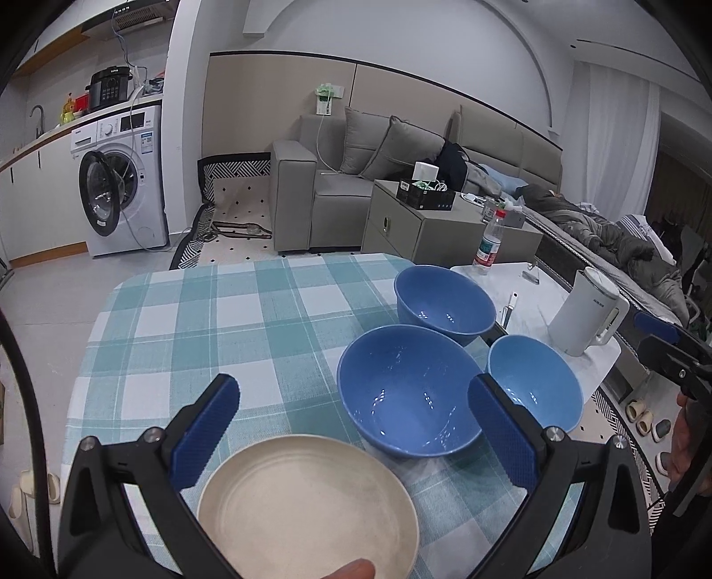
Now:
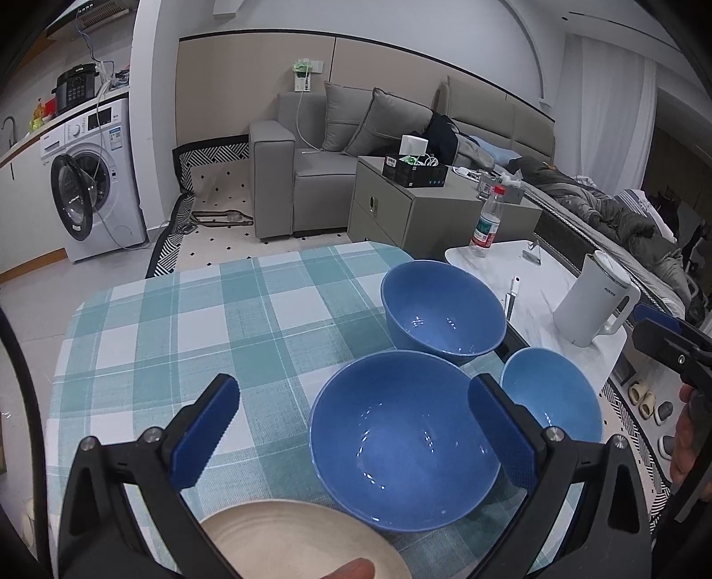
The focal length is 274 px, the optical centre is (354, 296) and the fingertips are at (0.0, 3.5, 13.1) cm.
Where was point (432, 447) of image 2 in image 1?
[432, 405]
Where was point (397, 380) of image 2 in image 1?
[405, 350]
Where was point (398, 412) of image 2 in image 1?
[405, 377]
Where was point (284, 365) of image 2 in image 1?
[310, 342]
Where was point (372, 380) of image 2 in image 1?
[384, 350]
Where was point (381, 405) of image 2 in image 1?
[391, 370]
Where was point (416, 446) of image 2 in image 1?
[419, 407]
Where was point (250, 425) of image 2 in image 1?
[280, 385]
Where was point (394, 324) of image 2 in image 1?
[404, 308]
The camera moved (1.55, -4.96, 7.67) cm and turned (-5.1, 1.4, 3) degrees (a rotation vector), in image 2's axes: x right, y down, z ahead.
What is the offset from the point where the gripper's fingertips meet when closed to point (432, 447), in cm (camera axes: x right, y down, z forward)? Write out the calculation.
Same point in image 1: (432, 405)
Lens distortion: too large to triangulate
Depth ≈ 24.5 cm
Right of the camera ≈ 8.2 cm
Down from the camera ≈ 15.8 cm
Offset = (right, down, depth) - fingertips = (8.2, 15.8, 24.5) - (0.0, 3.5, 13.1) = (8.2, 12.3, 11.4) cm
If I closed now, would that point be between the fingertips? no
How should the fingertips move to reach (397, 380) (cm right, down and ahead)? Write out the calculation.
Same point in image 1: (405, 350)
Lens distortion: small
With the camera's turn undone = (405, 350) rotated by (5.1, -1.4, -3) degrees = (400, 322)
Disparity in y = 322 - 380 = -58 px
Pixels from centre = 322 - 296 = 26 px
Depth = (focal length × move down - pixels from centre × move ahead) / disparity = (274 × (-4.96) - 26 × 7.67) / (-58) = (-1359.04 - 199.42) / (-58) = -1558.46 / (-58) = 26.9 cm
Right of the camera ≈ 4.5 cm
Down from the camera ≈ 8.6 cm
Offset = (right, down, depth) - fingertips = (4.5, 8.6, 26.9) - (0.0, 3.5, 13.1) = (4.5, 5.1, 13.8) cm
If I closed now, would that point be between the fingertips? no
